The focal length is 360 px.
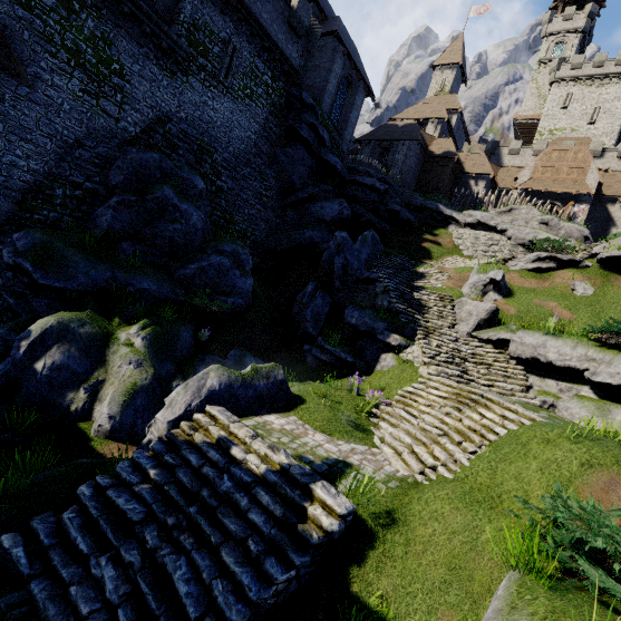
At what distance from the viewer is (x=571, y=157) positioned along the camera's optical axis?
3304 cm

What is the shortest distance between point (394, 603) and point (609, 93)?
68397 millimetres

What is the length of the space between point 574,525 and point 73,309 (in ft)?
47.0

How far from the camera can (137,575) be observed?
4.89 meters

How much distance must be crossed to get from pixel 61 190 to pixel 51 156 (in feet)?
4.54

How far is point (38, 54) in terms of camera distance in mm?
14220

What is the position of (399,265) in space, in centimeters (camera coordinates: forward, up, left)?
(2201, 271, -550)

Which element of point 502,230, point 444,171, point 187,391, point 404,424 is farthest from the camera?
point 444,171

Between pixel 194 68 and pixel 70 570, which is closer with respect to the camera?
pixel 70 570

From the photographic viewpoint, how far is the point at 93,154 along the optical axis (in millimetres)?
16017

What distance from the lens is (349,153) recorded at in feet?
138

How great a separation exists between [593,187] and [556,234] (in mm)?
10431

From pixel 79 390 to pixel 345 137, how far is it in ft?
91.6

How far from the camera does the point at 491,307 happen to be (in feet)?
50.1

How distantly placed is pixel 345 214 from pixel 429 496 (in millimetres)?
22353

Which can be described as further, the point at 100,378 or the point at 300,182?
the point at 300,182

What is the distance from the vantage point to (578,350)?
11.3m

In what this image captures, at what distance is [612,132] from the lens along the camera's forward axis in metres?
48.3

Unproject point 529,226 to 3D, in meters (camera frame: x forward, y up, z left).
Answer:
(26.75, 6.22, -16.39)

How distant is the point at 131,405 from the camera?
33.9 feet

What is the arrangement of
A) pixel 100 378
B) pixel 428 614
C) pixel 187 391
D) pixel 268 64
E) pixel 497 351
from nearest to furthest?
pixel 428 614, pixel 187 391, pixel 100 378, pixel 497 351, pixel 268 64

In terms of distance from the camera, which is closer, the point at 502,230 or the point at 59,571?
the point at 59,571

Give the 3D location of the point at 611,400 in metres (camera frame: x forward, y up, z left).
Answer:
(10.23, -2.66, -8.82)
